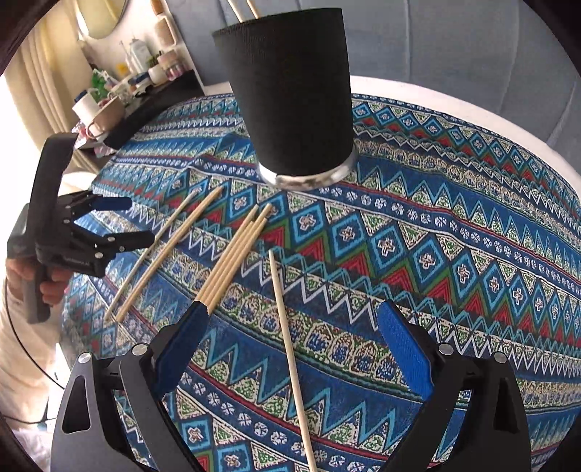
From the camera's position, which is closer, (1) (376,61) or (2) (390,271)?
(2) (390,271)

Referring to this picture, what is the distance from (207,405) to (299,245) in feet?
0.51

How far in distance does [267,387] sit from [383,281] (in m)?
0.12

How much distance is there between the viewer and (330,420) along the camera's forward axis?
11.4cm

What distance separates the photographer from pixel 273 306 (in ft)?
0.55

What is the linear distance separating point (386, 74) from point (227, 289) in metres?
0.47

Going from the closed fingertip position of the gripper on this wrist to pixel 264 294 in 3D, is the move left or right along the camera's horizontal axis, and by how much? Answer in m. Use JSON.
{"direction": "left", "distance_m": 0.021}

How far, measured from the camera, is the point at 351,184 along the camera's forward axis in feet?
0.70

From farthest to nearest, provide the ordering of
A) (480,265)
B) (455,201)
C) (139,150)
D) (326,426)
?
(139,150) → (455,201) → (480,265) → (326,426)

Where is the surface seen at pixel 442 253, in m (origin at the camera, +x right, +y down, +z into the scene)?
(0.127, 0.009, 0.155)

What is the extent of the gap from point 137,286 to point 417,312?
0.26 meters

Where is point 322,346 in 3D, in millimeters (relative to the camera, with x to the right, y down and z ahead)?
(23, 74, 144)

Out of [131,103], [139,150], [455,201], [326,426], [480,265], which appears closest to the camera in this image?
[326,426]

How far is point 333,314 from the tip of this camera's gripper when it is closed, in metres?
0.04

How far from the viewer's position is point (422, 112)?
248mm

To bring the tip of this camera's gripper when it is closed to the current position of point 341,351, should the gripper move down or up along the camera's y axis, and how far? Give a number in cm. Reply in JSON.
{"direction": "down", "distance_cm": 3.9}

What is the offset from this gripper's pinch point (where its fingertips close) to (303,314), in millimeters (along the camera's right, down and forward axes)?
(8, 17, 29)

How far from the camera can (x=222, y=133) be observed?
1.039ft

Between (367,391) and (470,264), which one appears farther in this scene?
(470,264)

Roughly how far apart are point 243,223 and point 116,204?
0.609ft

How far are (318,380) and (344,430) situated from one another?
0.04 m

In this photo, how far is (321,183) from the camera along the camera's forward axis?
0.705 feet

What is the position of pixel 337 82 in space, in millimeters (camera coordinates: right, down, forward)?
(37, -126, 141)

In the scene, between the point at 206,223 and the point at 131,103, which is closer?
the point at 206,223

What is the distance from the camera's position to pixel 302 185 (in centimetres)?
21.7

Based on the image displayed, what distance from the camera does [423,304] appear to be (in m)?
0.14

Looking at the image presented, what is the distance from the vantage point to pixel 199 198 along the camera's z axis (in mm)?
245
